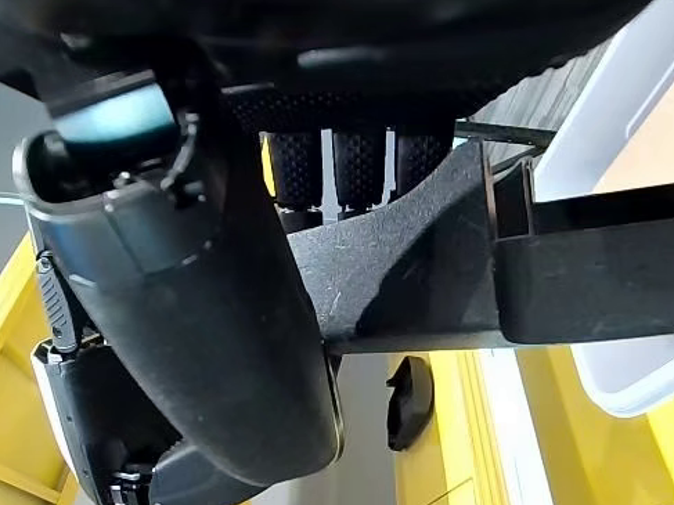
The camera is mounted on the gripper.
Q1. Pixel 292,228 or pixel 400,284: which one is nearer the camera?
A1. pixel 400,284

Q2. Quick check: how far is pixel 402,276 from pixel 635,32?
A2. 563 mm

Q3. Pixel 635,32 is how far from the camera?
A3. 496 mm

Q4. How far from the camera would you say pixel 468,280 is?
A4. 97 mm

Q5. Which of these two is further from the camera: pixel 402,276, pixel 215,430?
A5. pixel 402,276

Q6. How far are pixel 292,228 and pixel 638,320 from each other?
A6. 92 mm

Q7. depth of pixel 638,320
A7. 91 mm

